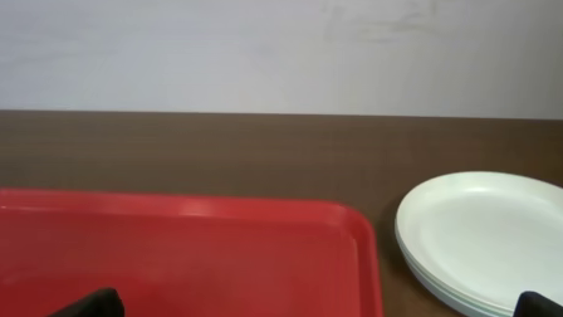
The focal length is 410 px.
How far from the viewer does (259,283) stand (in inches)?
12.80

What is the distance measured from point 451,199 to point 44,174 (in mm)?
454

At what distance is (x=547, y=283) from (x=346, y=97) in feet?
1.24

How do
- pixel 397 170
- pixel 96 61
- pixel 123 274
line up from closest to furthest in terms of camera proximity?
pixel 123 274 → pixel 397 170 → pixel 96 61

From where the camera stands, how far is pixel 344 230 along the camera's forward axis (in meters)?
0.37

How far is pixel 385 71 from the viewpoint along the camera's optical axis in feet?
1.92

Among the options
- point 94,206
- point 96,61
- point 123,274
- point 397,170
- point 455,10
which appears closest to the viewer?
point 123,274

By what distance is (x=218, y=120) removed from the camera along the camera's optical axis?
613mm

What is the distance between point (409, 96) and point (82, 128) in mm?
474

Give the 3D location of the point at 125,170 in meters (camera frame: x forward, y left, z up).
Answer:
(0.494, 0.182, -0.014)

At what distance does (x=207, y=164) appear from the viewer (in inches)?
19.67

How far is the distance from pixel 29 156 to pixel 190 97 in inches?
8.74

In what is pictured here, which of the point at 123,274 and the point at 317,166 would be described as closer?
the point at 123,274

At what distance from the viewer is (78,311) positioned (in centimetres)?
8.2

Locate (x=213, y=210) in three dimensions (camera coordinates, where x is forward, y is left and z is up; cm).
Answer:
(40.3, 6.5, -5.1)

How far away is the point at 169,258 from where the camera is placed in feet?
1.17

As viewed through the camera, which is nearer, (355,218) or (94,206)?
(355,218)

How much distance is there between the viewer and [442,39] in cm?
55.6

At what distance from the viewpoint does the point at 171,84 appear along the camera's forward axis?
2.059 feet

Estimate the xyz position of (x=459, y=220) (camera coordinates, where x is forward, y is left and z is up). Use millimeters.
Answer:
(374, -170, -59)

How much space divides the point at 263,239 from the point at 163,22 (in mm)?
368

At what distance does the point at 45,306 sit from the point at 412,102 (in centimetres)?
51.2

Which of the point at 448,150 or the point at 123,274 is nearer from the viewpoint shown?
the point at 123,274
